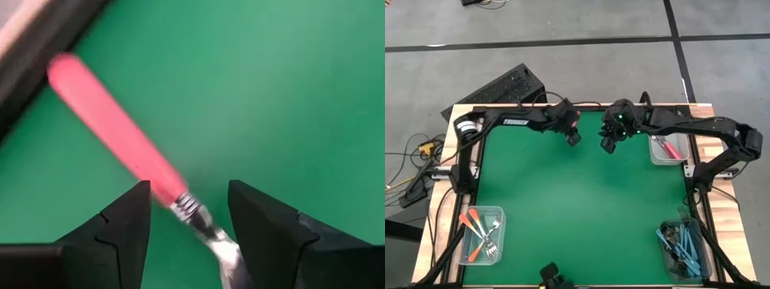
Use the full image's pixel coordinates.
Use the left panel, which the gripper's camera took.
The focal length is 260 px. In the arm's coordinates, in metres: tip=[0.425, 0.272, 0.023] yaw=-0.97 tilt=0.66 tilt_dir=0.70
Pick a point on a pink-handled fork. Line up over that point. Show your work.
Pink-handled fork: pixel (123, 137)
Where the gripper would land: (190, 192)
Error right in the picture ≈ -0.029 m
Error up in the picture ≈ 0.025 m
Picture right, in the arm's axes = (cos(yaw), sin(yaw)) = (cos(-0.97), sin(-0.97)) = (0.565, -0.825)
Picture up, in the arm's axes = (-sin(yaw), cos(yaw)) = (0.825, 0.565)
Move = error right × picture right + error up × picture up = -0.029 × (0.565, -0.825) + 0.025 × (0.825, 0.565) = (0.004, 0.038) m
Goal = tip + move = (0.425, 0.272) + (0.004, 0.038) = (0.429, 0.310) m
Distance to move = √(0.004² + 0.038²) = 0.038 m
Lined up before moving (within 0.02 m)? 0.038 ≥ 0.02, so no
